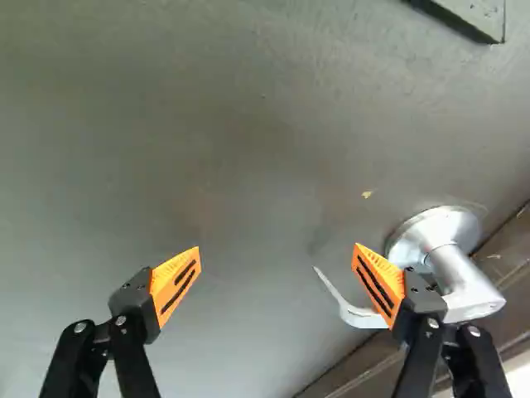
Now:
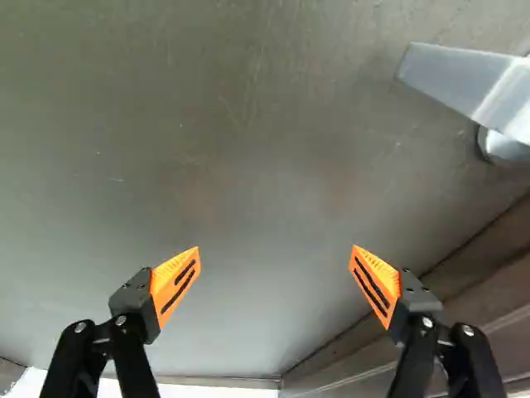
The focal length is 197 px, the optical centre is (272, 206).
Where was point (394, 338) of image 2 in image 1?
on the gripper
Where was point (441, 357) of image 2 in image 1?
on the gripper
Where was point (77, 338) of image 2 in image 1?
on the gripper
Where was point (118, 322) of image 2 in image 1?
on the gripper
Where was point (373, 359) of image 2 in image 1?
[333, 382]
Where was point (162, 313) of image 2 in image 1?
on the gripper
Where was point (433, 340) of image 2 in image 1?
on the gripper
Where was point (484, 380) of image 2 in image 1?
on the gripper
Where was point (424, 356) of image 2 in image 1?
on the gripper
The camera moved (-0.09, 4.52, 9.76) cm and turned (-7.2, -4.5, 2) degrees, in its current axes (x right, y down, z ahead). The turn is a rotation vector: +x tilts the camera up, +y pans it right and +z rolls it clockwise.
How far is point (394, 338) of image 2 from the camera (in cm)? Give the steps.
In image 1: it moves with the camera, so can't triangulate
Depth by eye ≈ 11.9 cm
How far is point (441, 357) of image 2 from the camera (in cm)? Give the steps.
In image 1: it moves with the camera, so can't triangulate
Depth by eye ≈ 10.4 cm
